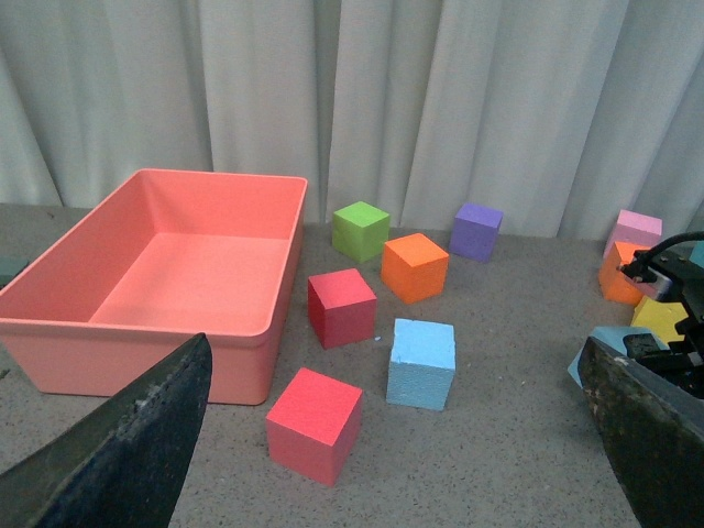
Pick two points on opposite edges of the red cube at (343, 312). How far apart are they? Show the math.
Actual span ≈ 8.3 cm
Edges: (334, 272), (351, 343)
Apparent span = √((351 − 334)² + (343 − 272)²) = 73 px
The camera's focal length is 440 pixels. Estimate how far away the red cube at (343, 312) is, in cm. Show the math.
Distance = focal length × actual span ÷ apparent span = 440 × 8.3 ÷ 73 = 50.0 cm
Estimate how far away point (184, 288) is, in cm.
57.4
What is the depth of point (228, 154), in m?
0.695
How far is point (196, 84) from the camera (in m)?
0.662
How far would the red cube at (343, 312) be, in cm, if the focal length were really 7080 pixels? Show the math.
Distance = focal length × actual span ÷ apparent span = 7080 × 8.3 ÷ 73 = 805.0 cm
